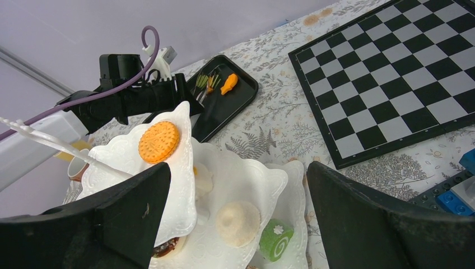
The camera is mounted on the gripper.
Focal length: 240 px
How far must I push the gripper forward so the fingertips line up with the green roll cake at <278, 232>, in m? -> around 0.040m
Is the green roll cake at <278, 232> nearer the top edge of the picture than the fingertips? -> no
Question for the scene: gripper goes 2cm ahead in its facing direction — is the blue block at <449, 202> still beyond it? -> yes
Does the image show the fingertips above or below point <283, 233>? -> above
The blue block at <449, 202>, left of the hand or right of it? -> right
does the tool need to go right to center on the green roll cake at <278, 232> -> yes
